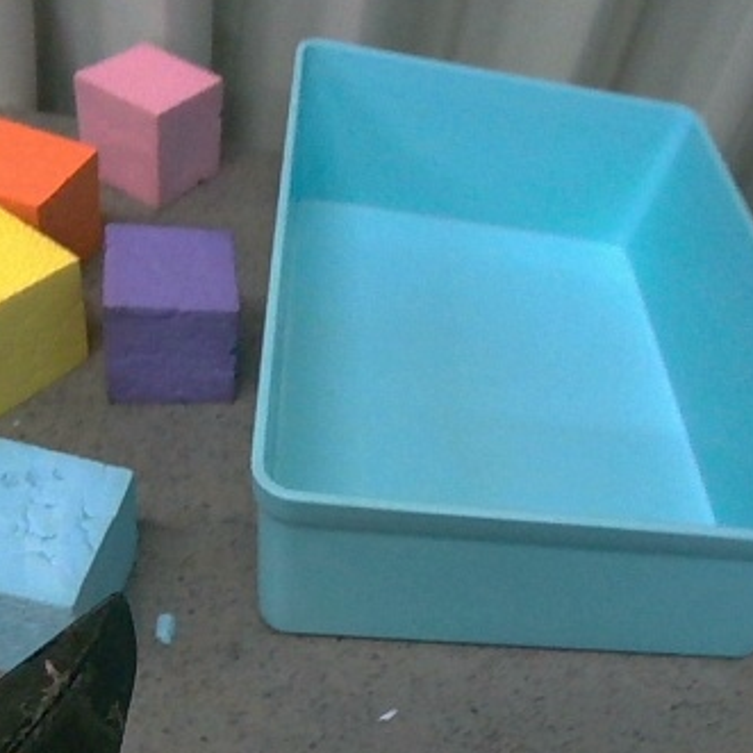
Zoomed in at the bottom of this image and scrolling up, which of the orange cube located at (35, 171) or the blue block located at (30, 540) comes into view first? The blue block.
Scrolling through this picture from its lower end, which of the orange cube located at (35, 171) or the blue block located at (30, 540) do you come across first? The blue block.
